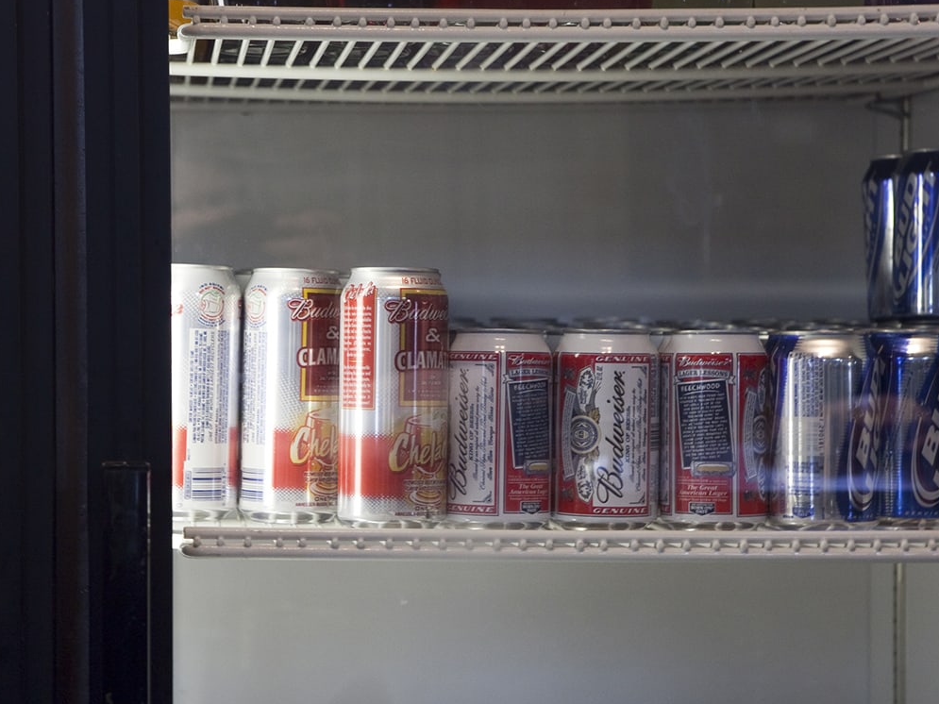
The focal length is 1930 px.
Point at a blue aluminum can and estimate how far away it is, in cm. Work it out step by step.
Position in the image: (921, 427)
Edge pixels: (919, 331), (924, 526)
Apparent size = sqrt((924 - 919)^2 + (526 - 331)^2) = 195 px
Physical size: about 12.0 cm
Distance = focal length * physical size / apparent size = 1930 * 12.0 / 195 = 118.8 cm
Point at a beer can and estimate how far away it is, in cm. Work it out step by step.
Position in the image: (394, 397)
Edge pixels: (391, 525), (394, 268)
Apparent size = sqrt((394 - 391)^2 + (525 - 268)^2) = 257 px
Physical size: about 15.4 cm
Distance = focal length * physical size / apparent size = 1930 * 15.4 / 257 = 115.6 cm
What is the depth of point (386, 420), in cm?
115.8
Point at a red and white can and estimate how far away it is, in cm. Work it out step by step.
Position in the image: (290, 394)
Edge pixels: (290, 522), (292, 268)
Apparent size = sqrt((292 - 290)^2 + (522 - 268)^2) = 254 px
Physical size: about 15.6 cm
Distance = focal length * physical size / apparent size = 1930 * 15.6 / 254 = 118.5 cm
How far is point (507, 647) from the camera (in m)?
1.399
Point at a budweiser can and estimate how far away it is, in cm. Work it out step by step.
Position in the image: (205, 390)
Edge pixels: (202, 265), (205, 516)
Apparent size = sqrt((205 - 202)^2 + (516 - 265)^2) = 251 px
Physical size: about 15.4 cm
Distance = focal length * physical size / apparent size = 1930 * 15.4 / 251 = 118.4 cm
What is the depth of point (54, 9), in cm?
106.6
